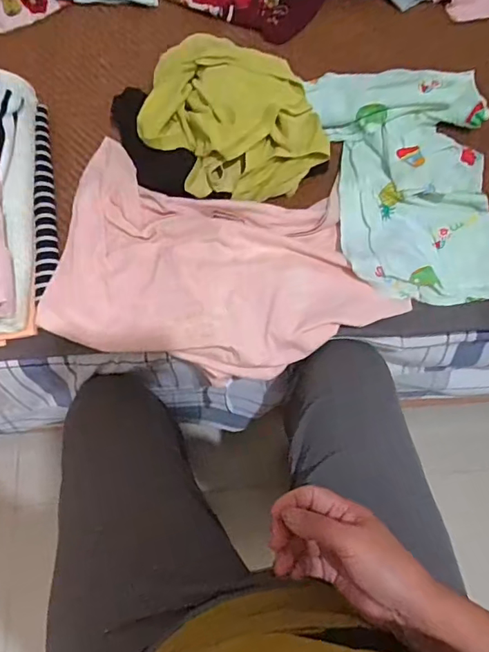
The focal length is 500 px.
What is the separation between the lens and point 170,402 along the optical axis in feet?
2.68

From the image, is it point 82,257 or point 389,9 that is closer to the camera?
point 82,257

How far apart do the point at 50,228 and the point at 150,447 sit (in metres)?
0.31

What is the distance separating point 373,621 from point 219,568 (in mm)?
243

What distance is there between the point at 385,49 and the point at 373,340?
0.50m

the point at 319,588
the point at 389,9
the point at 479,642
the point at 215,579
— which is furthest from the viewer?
the point at 389,9

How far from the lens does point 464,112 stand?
2.307ft

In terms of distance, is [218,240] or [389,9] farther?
[389,9]

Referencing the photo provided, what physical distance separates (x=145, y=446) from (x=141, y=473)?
1.36 inches

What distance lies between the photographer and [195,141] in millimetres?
627

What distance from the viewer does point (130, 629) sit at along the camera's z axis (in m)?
0.52

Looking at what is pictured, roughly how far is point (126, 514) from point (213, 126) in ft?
1.55

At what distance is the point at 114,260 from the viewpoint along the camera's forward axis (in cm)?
64.2

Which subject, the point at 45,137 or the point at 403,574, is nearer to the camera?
the point at 403,574

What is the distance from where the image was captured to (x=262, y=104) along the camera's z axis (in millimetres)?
611

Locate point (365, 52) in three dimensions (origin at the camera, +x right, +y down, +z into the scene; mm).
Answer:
(193, -436, 803)

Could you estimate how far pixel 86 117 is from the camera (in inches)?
29.18

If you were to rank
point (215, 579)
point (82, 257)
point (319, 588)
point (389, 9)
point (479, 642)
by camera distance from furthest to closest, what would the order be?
point (389, 9) → point (82, 257) → point (215, 579) → point (319, 588) → point (479, 642)

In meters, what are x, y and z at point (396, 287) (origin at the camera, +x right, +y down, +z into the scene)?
(0.192, -0.048, 0.638)

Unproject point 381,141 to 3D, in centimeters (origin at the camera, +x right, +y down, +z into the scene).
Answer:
(19.1, -25.7, 70.1)

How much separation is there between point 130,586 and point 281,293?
1.194 ft

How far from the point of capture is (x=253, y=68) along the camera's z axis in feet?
2.13

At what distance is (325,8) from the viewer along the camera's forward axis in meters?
0.82
